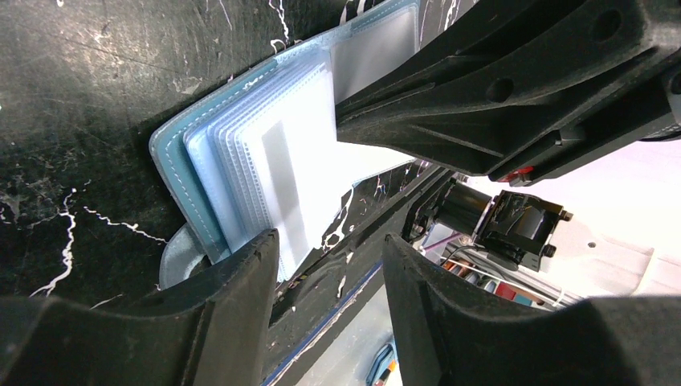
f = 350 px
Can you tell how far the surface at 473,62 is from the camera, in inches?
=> ~5.3 inches
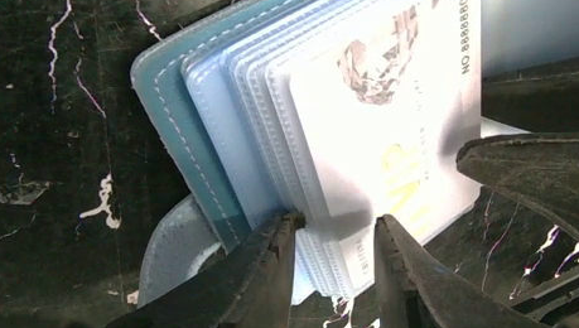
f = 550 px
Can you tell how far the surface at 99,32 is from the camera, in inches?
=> ~4.2 inches
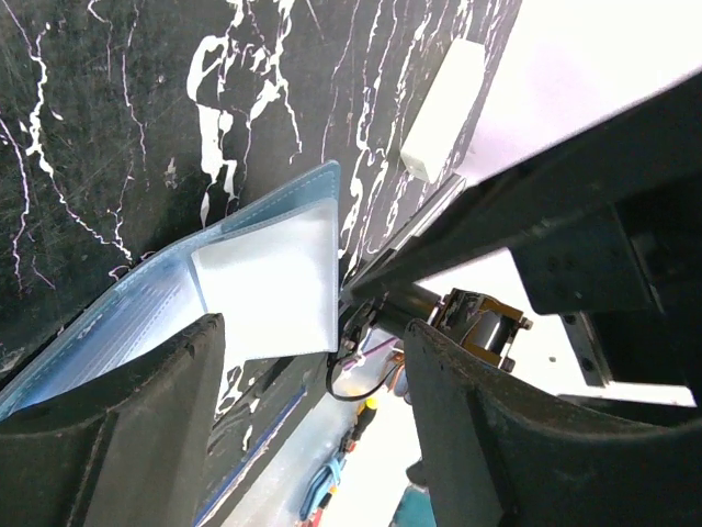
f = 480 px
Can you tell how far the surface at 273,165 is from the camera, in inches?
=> ~8.3 inches
